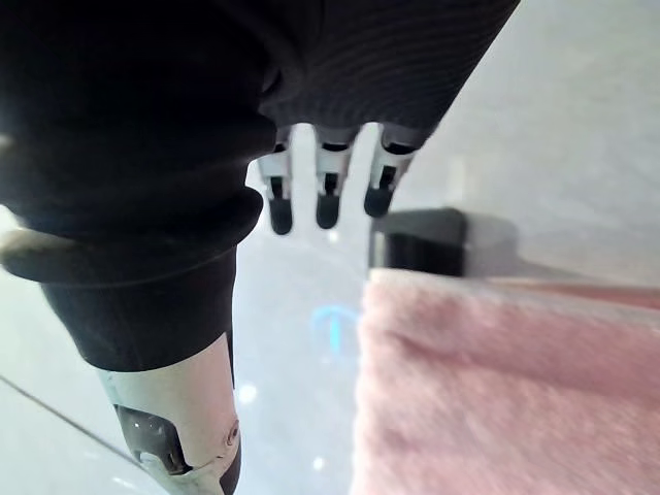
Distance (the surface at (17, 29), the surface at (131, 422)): 0.08 m
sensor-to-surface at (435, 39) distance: 0.06 m
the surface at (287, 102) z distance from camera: 0.08 m
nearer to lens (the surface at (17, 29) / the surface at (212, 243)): The surface at (17, 29)
